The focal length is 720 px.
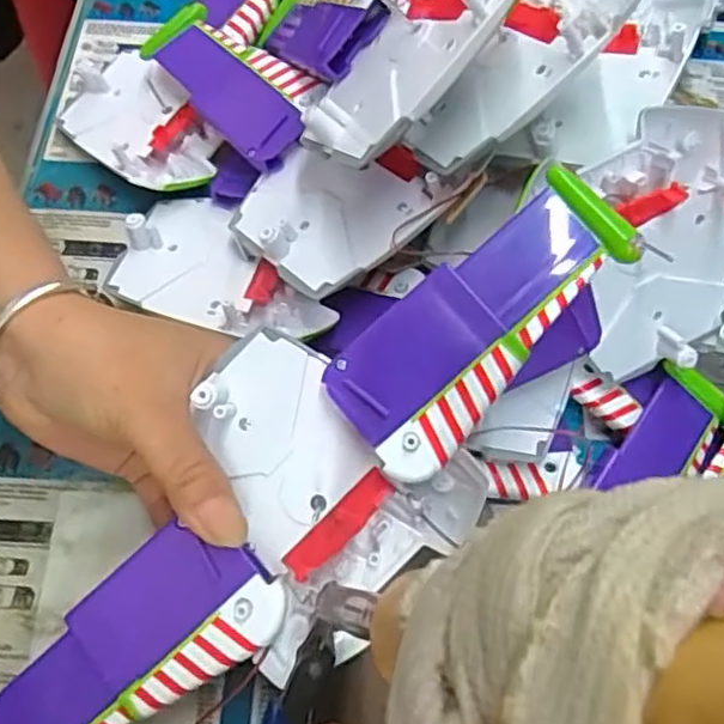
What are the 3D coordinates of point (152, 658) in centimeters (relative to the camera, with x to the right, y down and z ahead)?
(-7.3, 10.2, 26.5)

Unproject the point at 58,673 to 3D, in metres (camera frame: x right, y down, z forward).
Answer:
(-0.108, 0.108, 0.268)

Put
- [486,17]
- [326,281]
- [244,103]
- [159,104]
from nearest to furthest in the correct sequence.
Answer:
1. [486,17]
2. [326,281]
3. [244,103]
4. [159,104]

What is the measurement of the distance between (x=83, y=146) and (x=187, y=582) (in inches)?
9.50

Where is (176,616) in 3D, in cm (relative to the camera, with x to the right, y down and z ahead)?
(-6.6, 8.8, 26.5)

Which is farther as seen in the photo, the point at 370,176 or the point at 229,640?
the point at 370,176

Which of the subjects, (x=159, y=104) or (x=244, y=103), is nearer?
(x=244, y=103)

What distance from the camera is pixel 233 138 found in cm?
34.0

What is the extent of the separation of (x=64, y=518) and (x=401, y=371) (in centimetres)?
17.5

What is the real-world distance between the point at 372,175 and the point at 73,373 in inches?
6.15

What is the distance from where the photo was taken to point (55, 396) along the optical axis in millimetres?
263

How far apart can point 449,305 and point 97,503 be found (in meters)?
0.187

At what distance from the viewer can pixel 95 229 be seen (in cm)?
37.8

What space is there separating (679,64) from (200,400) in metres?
0.254

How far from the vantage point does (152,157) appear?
37.7 cm

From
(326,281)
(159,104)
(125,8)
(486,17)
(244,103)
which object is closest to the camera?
(486,17)

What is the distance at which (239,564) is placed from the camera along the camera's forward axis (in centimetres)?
26.4

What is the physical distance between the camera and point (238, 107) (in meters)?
0.346

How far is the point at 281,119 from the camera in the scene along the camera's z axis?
1.096ft

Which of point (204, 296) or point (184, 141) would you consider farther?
point (184, 141)

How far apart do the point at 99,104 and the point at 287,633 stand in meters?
0.297

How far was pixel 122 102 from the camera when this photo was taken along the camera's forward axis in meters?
0.392

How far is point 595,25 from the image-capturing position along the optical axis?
278 mm
